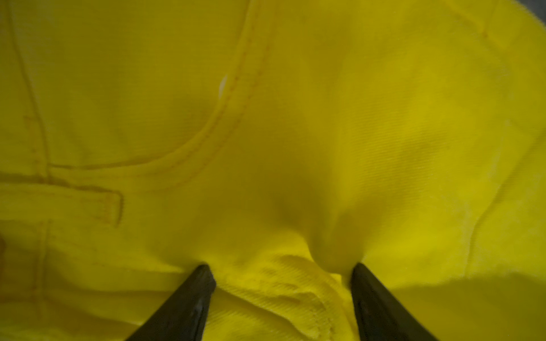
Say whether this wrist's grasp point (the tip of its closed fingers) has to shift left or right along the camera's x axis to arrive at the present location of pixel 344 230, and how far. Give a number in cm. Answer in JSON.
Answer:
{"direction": "right", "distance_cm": 3.4}

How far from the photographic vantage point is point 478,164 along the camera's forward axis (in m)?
0.089

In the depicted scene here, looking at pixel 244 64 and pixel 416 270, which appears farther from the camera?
pixel 416 270

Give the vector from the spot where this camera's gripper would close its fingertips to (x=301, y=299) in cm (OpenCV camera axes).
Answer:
(1.3, 1.2, 0.2)

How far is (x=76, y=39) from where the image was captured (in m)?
0.070

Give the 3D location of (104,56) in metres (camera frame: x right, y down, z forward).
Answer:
(-0.064, -0.040, 0.072)

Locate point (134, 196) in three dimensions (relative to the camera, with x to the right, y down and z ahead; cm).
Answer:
(-5.9, 1.1, 8.1)

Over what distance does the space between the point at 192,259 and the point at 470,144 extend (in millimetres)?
136

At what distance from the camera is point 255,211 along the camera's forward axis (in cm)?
8.9

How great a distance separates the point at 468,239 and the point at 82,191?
0.598 feet

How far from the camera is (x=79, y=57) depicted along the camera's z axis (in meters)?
0.071

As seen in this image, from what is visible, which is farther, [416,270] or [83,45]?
[416,270]

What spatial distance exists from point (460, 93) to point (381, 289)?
0.084m

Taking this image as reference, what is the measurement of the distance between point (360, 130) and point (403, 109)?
0.064 feet

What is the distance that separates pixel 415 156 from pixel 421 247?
47 mm

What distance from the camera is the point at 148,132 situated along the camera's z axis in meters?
0.077

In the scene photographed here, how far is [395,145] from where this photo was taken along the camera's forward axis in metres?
0.084

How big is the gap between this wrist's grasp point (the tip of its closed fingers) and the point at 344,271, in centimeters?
3.5

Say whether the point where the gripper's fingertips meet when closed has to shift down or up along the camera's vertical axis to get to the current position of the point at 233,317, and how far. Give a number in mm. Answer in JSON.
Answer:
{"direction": "down", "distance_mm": 19}

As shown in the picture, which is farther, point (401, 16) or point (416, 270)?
point (416, 270)

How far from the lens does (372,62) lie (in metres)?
0.079

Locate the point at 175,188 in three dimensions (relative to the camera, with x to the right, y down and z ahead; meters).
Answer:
(-0.043, 0.008, 0.082)

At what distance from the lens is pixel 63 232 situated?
7.9 cm

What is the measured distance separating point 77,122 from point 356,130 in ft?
0.371

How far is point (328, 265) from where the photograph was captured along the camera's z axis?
0.318 feet
